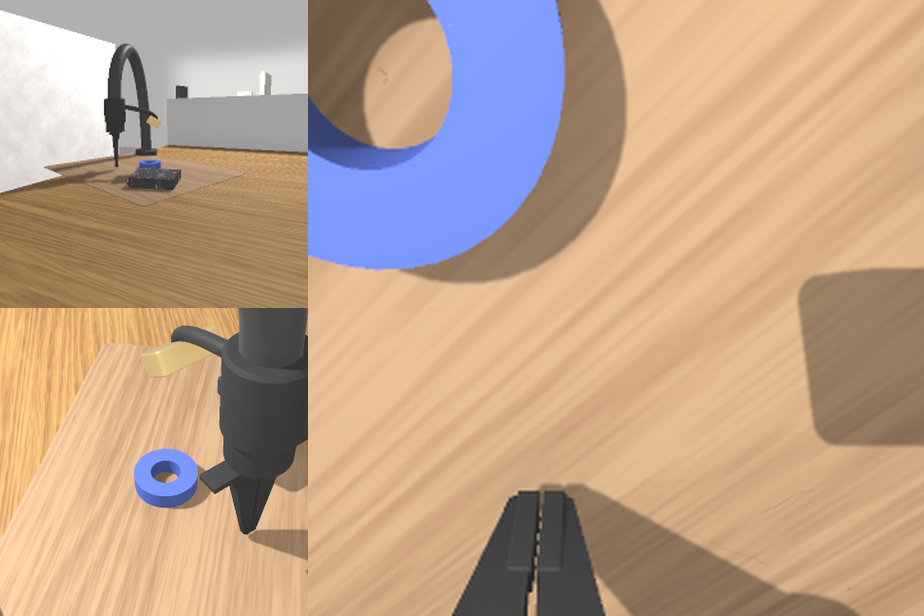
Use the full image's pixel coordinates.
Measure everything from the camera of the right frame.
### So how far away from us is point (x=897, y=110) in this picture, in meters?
Somewhere near 0.134 m.

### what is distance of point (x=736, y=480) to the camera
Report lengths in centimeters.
I'd estimate 17.0 cm.

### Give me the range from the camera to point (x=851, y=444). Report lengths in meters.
I'd say 0.168 m.

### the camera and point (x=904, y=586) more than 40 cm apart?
no

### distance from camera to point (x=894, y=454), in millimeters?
I'd estimate 171 mm.

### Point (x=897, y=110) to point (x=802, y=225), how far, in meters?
0.027 m

